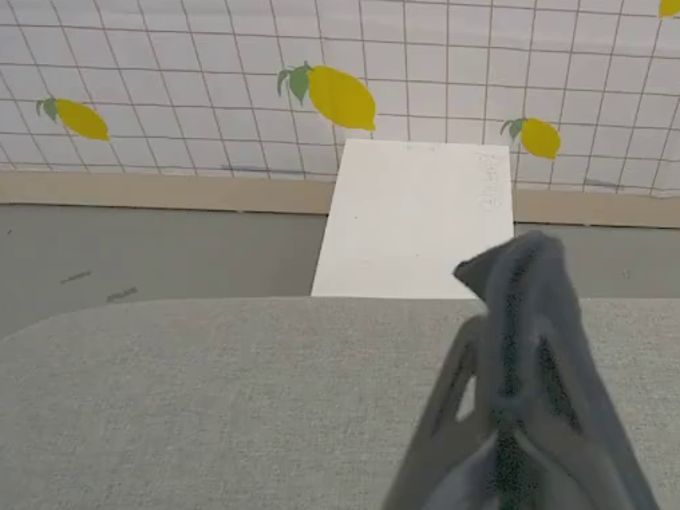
<question>What's the camera's distance to the lemon-print panel at pixel (378,4)? Use a full sentence.</question>
<answer>From the lens, the lemon-print panel at pixel (378,4) is about 77.0 cm away.</answer>
<question>What's the depth to pixel (221,15)? Use a full sentence.</question>
<answer>The distance between the lens and pixel (221,15) is 81.4 cm.</answer>
<question>From where this photo was taken, how far away is pixel (126,185)? Use a full sentence.</question>
<answer>Pixel (126,185) sits 103.4 cm from the camera.</answer>
